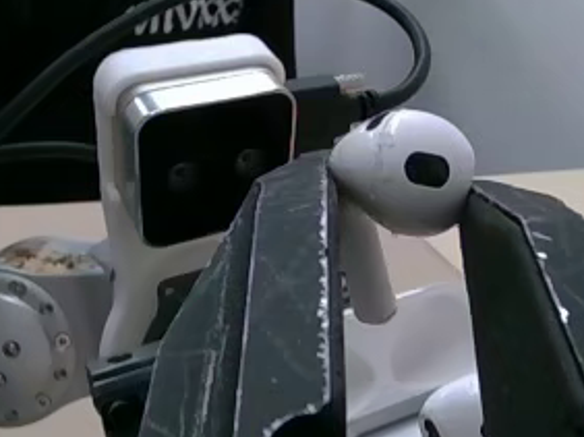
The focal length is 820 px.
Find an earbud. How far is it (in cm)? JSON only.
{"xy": [402, 164], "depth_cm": 9.9}
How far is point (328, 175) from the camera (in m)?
0.10
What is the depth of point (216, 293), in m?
0.07
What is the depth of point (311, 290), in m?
0.07
